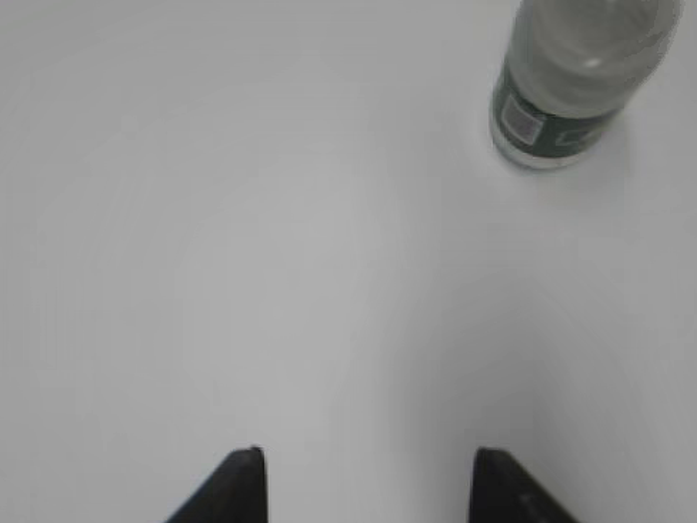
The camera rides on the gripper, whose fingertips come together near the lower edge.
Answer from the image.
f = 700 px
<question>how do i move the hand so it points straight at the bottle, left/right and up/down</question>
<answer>Right 80 mm, up 72 mm.</answer>
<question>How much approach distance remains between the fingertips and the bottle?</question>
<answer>172 mm.</answer>
